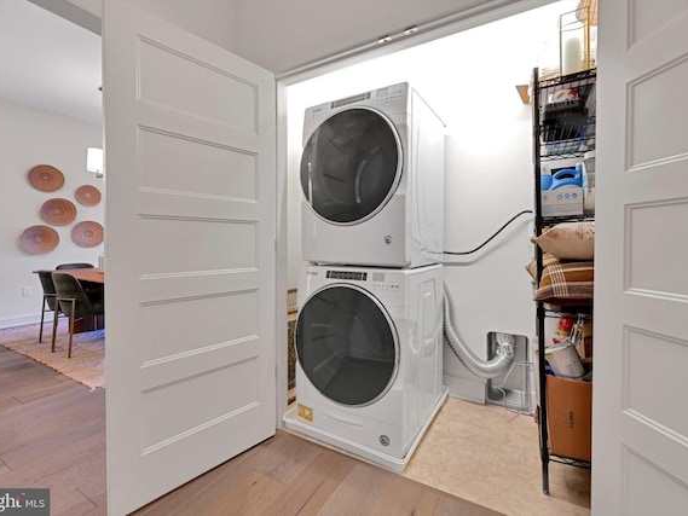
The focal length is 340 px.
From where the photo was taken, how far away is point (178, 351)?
1.42 m

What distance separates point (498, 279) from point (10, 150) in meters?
5.73

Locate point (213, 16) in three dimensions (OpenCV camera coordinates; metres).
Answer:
(-0.69, -1.29, 1.81)

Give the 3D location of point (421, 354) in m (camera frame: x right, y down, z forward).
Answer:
(0.39, 0.49, 1.68)

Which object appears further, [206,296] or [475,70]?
[475,70]

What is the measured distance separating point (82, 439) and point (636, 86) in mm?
2779

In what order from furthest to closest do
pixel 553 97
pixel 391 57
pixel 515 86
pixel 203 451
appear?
pixel 391 57 → pixel 515 86 → pixel 203 451 → pixel 553 97

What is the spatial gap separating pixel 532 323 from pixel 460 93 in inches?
60.4

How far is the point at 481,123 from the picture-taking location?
6.97 ft

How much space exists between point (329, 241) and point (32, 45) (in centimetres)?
342

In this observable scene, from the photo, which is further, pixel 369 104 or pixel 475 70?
pixel 475 70

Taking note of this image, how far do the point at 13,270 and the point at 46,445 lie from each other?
3.81 meters

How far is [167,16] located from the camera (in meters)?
1.57

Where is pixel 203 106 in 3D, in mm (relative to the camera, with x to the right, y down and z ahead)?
(-606, -656, 1473)

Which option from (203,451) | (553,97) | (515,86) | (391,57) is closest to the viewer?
(553,97)

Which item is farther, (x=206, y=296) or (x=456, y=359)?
(x=456, y=359)

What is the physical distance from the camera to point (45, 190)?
4.55m

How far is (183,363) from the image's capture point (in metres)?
1.43

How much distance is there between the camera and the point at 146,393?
133 centimetres

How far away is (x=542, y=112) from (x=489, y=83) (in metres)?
0.94

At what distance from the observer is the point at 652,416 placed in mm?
840

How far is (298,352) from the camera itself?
1.80m

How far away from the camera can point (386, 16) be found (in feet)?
4.72
